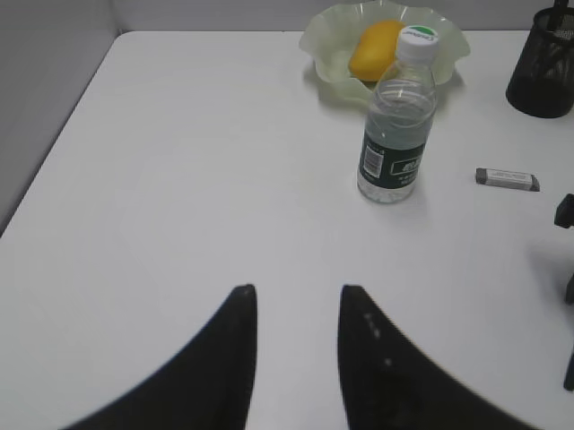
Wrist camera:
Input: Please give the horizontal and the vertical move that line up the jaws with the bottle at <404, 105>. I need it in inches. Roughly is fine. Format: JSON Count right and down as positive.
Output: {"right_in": 4, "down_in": -1}
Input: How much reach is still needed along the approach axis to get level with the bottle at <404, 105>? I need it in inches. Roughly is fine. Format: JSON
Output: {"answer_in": 11}
